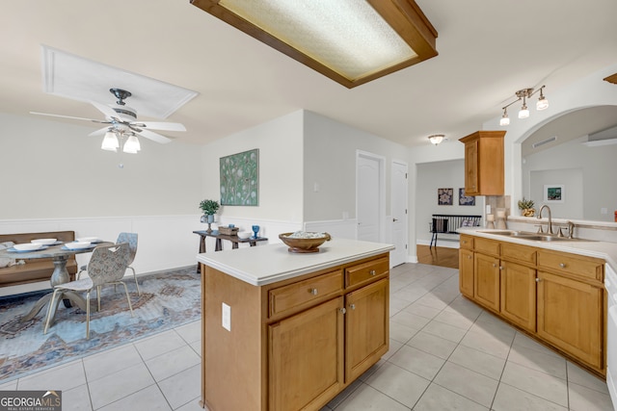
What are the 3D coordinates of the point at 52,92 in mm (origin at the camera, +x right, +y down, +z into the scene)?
(-2628, -1158, 2623)

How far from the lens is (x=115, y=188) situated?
4.30 m

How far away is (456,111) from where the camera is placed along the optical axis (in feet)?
10.7

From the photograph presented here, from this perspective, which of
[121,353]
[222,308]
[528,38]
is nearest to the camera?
[222,308]

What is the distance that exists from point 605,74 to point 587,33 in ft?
2.63

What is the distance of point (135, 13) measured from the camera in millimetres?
1583

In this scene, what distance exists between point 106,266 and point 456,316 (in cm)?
376

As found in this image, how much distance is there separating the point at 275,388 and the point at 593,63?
340 centimetres

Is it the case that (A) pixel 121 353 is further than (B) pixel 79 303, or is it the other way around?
(B) pixel 79 303

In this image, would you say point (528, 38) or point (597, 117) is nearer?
point (528, 38)

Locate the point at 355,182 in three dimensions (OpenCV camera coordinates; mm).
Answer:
(727, -360, 3973)

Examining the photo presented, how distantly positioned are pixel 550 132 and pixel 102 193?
7.28 meters

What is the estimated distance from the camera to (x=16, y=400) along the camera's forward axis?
164 cm

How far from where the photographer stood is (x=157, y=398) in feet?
5.43

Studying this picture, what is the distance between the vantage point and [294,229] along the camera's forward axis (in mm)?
3334

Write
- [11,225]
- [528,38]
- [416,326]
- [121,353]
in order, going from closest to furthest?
[528,38] < [121,353] < [416,326] < [11,225]

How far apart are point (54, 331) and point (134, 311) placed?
654 mm

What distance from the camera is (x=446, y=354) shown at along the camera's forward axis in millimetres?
2127

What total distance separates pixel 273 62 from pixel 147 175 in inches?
145

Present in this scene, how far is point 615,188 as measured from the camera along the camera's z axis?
456 centimetres

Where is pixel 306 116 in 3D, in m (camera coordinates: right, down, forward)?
(-0.03, -1.12, 3.23)

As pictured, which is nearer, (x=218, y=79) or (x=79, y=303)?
(x=218, y=79)

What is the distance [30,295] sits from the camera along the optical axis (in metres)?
3.56
